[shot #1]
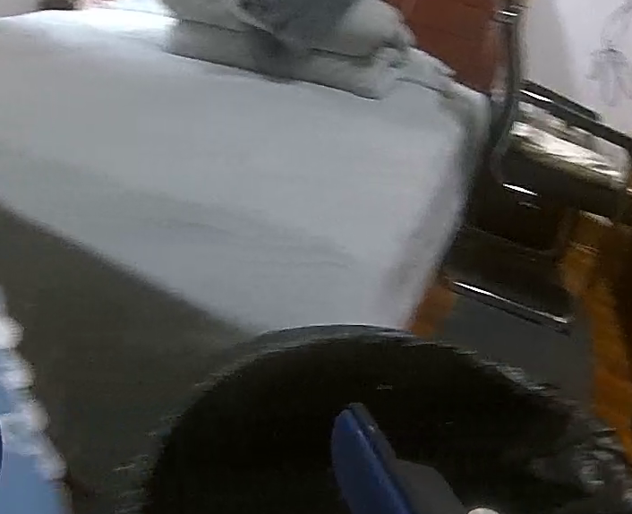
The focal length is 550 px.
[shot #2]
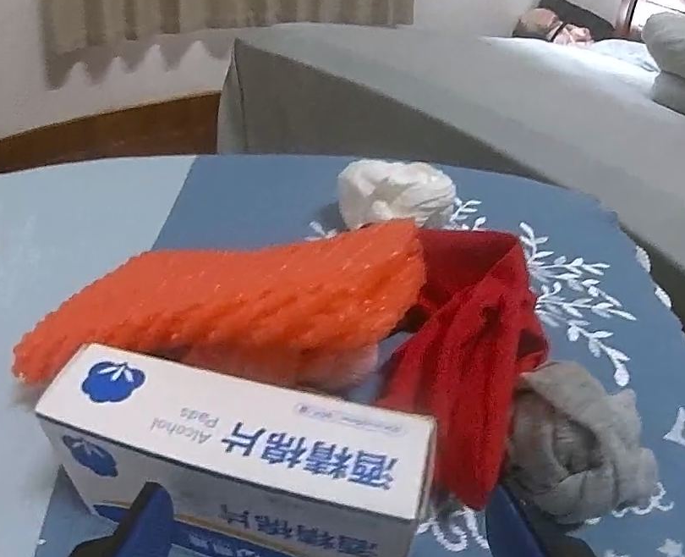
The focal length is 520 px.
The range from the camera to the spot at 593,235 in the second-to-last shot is 82.7 inches.
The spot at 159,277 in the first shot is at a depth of 21.0 inches.
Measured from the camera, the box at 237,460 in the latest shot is 4.4 inches away.
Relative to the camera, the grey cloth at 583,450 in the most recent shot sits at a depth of 5.6 inches.
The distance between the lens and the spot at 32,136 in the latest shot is 66.5 inches.
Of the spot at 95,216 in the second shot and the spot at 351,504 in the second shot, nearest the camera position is the spot at 351,504 in the second shot.
